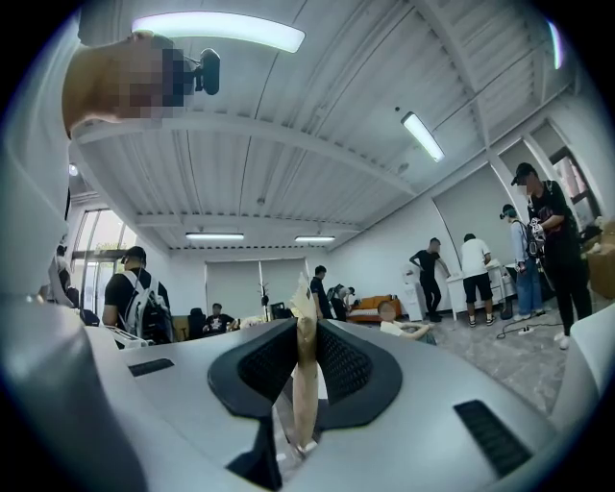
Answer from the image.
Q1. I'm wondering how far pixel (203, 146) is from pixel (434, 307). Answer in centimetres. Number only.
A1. 462.1

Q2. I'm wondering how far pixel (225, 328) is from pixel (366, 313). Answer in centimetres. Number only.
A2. 359.8

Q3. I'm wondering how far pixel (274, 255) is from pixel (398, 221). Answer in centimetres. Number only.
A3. 398.0

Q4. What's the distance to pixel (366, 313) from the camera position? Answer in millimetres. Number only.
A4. 3542

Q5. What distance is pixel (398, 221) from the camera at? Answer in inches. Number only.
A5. 135.5

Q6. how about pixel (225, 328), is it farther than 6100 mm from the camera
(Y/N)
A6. N.

